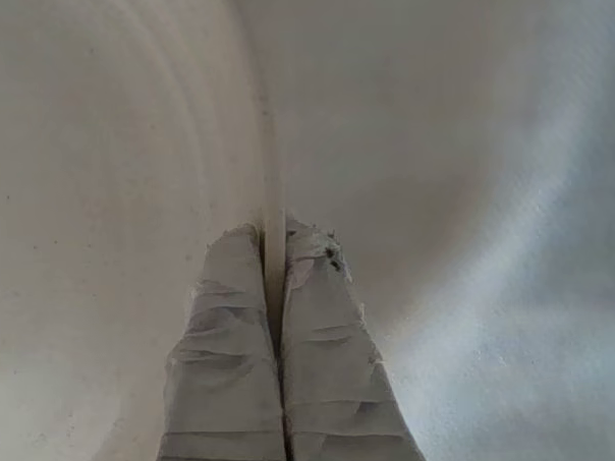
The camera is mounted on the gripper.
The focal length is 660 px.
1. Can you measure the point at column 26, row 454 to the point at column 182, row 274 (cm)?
7.5 cm
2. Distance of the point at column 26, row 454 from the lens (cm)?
18.7 cm
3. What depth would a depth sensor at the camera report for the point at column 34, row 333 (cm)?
18.9 cm
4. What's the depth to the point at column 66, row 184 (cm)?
18.7 cm
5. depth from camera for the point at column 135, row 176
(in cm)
18.7 cm
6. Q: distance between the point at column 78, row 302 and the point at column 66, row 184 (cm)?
3.6 cm
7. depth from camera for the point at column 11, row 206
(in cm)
18.6 cm
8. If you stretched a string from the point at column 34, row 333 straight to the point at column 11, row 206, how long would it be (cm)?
3.9 cm
